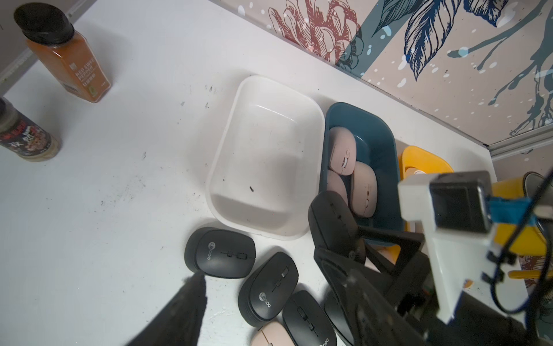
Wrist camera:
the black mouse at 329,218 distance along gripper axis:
10 cm
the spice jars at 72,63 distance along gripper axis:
20 cm
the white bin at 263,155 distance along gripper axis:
27 cm
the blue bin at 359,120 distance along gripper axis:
35 cm
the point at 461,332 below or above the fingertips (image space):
below
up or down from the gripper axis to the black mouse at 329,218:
down
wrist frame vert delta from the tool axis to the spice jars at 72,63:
up 9 cm
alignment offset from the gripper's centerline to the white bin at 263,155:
left 2 cm / down 5 cm
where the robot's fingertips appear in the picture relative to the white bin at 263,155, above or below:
below
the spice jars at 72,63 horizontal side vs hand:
left
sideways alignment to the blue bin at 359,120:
right 18 cm
